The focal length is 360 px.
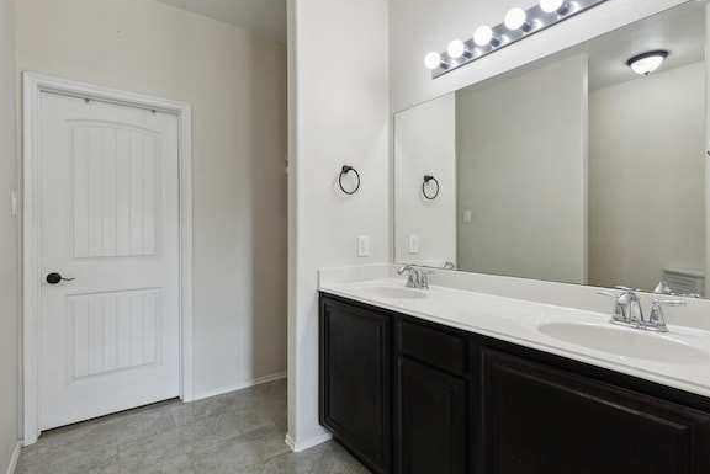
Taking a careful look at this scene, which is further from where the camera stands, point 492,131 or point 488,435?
point 492,131

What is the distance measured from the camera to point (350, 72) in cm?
214

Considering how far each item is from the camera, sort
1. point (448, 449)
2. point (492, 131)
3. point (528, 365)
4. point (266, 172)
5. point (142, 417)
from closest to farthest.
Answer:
point (528, 365) → point (448, 449) → point (492, 131) → point (142, 417) → point (266, 172)

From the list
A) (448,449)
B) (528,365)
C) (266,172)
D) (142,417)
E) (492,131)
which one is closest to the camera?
(528,365)

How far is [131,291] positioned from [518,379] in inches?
91.3

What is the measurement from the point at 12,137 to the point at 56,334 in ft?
3.72

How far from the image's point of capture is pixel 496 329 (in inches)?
46.7

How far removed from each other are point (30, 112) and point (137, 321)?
137cm

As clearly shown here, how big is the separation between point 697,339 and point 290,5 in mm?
2253

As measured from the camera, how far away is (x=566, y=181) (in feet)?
5.04

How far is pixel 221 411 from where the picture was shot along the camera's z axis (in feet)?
7.76

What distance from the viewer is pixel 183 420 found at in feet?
7.37

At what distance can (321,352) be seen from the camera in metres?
2.02

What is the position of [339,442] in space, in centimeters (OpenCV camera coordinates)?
(-9, 114, 202)

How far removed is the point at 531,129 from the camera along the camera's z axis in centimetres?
167

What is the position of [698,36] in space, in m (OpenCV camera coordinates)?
(1.13, -0.66, 1.22)

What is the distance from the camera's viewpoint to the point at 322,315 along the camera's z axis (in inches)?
78.8

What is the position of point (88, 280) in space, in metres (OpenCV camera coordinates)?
(-1.66, 0.27, 2.19)

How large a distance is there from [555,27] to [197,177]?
222cm

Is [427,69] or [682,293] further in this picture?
[427,69]

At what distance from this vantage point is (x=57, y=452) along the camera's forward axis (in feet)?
6.20

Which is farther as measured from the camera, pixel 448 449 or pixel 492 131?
pixel 492 131

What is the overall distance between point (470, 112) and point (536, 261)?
83 centimetres
